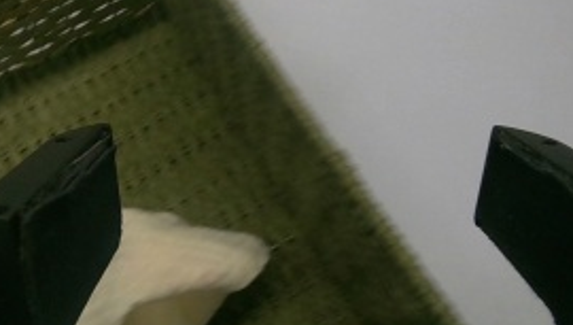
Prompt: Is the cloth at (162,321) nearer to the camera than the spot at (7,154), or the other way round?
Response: cloth at (162,321)

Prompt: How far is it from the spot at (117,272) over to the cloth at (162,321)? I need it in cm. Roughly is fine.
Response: 3

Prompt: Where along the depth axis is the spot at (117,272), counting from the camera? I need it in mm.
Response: 174

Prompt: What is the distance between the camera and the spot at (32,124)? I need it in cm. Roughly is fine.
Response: 28

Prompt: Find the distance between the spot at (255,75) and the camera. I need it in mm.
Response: 181

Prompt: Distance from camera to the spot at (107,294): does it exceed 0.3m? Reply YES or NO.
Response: NO.

